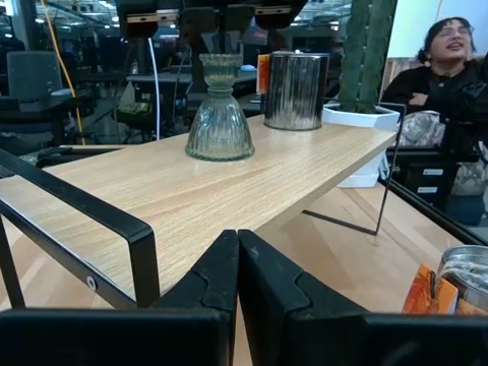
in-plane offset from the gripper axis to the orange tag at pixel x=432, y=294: right 16.5 cm; down 10.8 cm
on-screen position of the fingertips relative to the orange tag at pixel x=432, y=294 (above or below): above
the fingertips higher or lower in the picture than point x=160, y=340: higher
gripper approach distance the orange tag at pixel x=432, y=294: 11.1 cm
